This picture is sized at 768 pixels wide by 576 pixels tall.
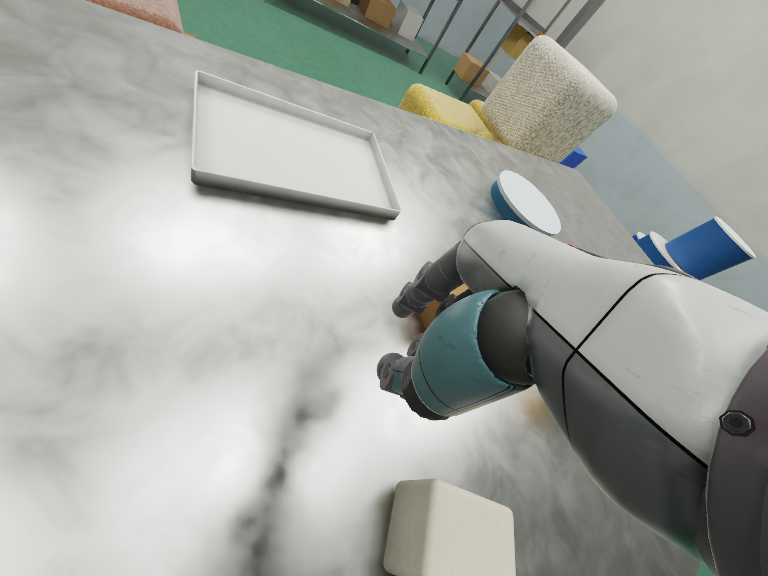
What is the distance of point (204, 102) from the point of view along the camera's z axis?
1.243ft

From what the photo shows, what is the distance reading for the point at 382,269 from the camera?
389 millimetres

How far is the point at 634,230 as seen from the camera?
12.590 feet

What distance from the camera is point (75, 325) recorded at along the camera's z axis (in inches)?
8.35

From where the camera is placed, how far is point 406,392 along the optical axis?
0.136 m

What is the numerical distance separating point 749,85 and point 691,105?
16.20 inches

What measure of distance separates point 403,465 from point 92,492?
21.7 centimetres

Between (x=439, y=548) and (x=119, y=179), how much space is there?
1.317ft

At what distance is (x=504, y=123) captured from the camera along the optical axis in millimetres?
1464

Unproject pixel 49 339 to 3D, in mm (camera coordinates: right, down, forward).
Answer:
(-225, 35, 202)

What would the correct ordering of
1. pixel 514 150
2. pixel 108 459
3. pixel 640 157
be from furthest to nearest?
pixel 640 157 > pixel 514 150 > pixel 108 459

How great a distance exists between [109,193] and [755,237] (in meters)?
4.936

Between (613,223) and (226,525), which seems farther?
(613,223)

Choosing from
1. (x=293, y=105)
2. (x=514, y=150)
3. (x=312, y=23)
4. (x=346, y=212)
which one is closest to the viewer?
(x=346, y=212)

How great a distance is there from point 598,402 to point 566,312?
2.3 cm

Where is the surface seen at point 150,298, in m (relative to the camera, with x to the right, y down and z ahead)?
(-0.189, 0.008, 0.243)

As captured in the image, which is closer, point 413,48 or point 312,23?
point 312,23

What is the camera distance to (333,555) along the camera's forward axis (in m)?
0.218

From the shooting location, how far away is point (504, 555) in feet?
0.712

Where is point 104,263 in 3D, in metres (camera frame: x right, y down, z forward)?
(-0.223, -0.020, 0.240)

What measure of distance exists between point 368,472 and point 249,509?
0.308 ft

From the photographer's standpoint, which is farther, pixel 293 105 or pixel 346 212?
pixel 293 105

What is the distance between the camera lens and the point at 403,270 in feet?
1.339
